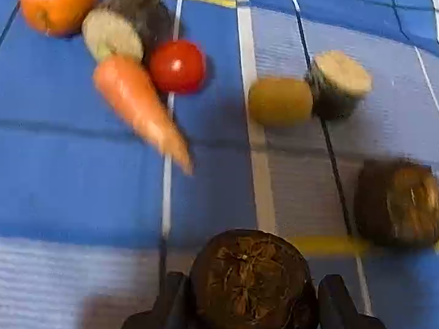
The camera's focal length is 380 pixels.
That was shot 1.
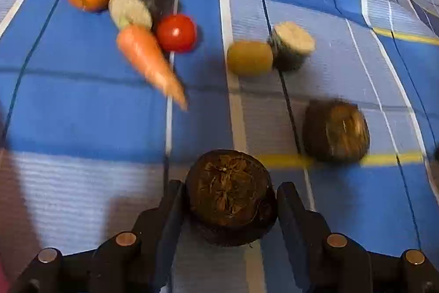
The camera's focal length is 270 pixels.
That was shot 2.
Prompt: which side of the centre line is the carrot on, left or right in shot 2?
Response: left

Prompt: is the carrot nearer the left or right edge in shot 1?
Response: left

